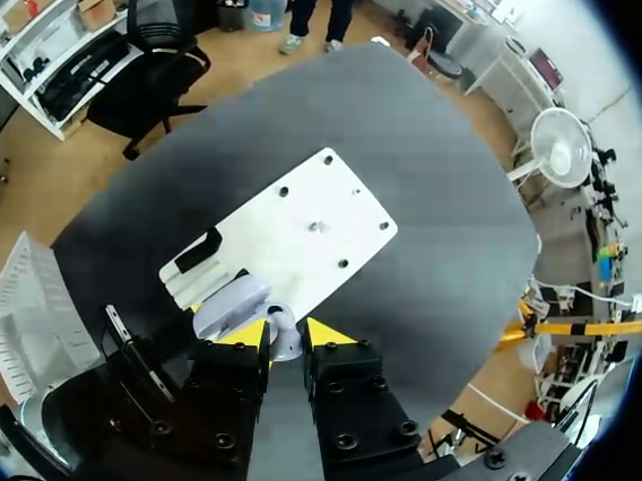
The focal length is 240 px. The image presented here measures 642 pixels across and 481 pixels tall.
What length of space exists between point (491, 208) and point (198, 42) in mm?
2127

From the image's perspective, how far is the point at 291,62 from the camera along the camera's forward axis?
4.279 feet

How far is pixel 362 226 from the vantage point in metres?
0.33

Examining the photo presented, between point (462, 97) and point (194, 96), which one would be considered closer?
point (194, 96)

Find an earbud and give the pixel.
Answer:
(282, 315)

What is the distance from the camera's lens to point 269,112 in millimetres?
336

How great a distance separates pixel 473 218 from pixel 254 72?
1.51 metres

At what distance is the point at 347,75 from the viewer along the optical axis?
1.268 ft

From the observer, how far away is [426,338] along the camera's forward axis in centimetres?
32.5

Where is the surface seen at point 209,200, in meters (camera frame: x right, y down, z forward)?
(-0.148, -0.054, 0.294)

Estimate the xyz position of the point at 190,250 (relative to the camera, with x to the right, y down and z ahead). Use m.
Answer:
(-0.152, 0.012, 0.251)

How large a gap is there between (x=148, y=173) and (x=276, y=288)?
257mm

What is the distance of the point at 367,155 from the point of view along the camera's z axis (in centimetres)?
35.5

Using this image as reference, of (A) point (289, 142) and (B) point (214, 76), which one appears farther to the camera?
(B) point (214, 76)

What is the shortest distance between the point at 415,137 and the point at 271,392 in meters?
0.47

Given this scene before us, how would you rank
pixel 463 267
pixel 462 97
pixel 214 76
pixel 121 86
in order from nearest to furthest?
pixel 463 267
pixel 121 86
pixel 214 76
pixel 462 97

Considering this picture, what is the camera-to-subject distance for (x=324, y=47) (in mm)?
1394

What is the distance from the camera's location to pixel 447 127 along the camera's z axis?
1.373 feet
